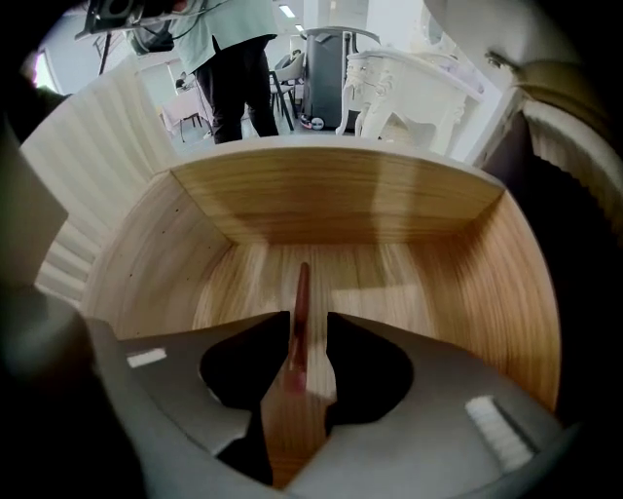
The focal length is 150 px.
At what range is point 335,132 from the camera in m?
1.328

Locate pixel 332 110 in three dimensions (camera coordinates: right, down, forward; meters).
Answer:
(0.207, -1.374, 1.168)

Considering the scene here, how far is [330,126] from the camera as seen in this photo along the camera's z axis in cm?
131.0

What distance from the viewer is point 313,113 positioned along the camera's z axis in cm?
122.9

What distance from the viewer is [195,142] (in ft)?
4.561

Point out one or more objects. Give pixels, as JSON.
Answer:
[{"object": "wooden drawer", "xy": [341, 210]}]

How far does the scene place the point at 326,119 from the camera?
1259mm

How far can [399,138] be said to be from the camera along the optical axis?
64.6 centimetres

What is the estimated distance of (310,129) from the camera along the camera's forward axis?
1.357 meters

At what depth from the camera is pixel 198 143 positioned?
4.459 feet
